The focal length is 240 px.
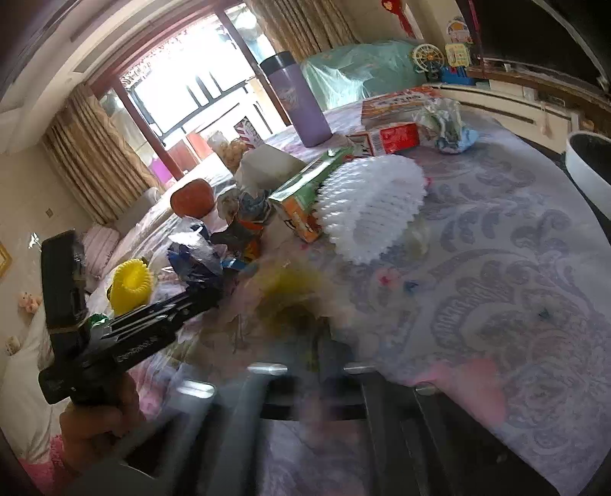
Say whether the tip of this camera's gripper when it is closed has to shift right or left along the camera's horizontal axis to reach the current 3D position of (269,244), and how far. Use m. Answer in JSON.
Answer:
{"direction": "left", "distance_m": 0.036}

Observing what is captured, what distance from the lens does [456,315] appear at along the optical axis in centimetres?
9.8

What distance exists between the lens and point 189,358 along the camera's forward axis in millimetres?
147

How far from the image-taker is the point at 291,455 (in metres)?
0.083

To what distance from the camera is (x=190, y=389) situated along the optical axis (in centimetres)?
6.3

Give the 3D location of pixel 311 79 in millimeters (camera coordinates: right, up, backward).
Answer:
(13, 1526, -1520)

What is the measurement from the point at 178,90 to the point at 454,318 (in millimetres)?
3455

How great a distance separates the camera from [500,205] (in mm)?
122

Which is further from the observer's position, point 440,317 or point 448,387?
point 440,317

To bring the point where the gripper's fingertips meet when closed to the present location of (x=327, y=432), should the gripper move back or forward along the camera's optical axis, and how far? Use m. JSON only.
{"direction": "back", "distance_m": 0.043}

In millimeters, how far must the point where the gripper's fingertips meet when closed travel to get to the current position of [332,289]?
26

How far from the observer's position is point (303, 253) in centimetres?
17.2

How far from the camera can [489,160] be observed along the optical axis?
0.153 m

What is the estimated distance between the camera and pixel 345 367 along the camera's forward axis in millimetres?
80

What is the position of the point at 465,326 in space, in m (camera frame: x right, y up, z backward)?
(0.074, -0.030, -0.092)

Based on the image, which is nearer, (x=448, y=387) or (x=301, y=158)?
(x=448, y=387)

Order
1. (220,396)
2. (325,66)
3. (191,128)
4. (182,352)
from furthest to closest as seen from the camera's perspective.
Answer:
(191,128), (325,66), (182,352), (220,396)

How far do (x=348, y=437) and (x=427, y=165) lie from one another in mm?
216

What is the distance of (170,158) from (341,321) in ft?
7.599

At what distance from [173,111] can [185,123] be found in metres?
0.273

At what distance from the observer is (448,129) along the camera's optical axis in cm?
17.5

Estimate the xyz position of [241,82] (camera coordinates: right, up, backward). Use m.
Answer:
(-0.872, 2.311, -2.258)

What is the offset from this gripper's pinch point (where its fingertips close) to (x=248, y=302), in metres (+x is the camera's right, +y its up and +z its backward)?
(-0.045, 0.008, -0.032)

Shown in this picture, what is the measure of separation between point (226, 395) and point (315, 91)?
212.7 centimetres

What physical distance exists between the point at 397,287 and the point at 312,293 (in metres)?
0.051

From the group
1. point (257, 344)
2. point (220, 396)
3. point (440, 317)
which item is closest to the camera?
point (220, 396)

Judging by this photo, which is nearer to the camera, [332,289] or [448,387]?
[448,387]
